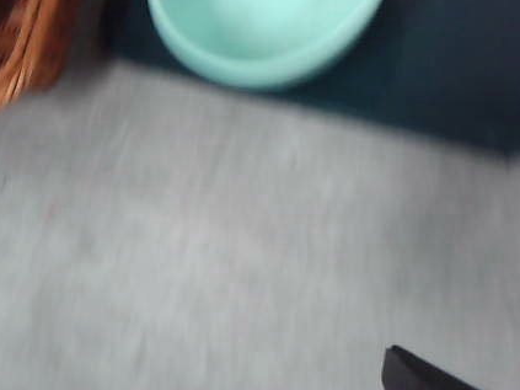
Along the line the hand is pointing, how far ahead of the fingertips does the dark tray seen at x=457, y=60 lie?
18.7 cm.
In the wrist-mounted camera's picture, how far above or below the tool's aim does the mint-green bowl seen at x=256, y=12 appear?
7.4 cm up.
In this wrist-cam shot, is the mint-green bowl seen at x=256, y=12 on the left or the right side of the fingers?
Right.
How much lateral travel brings the tool tip in line with the dark tray seen at x=457, y=60?
13.9 cm right.
Is the mint-green bowl seen at x=256, y=12 beyond where the jaws end up after a 20 cm advance along their pointing direction? Return a boolean.
True
Which one, up or down in the camera frame, makes the tool point straight at the dark tray seen at x=457, y=60?
Up.
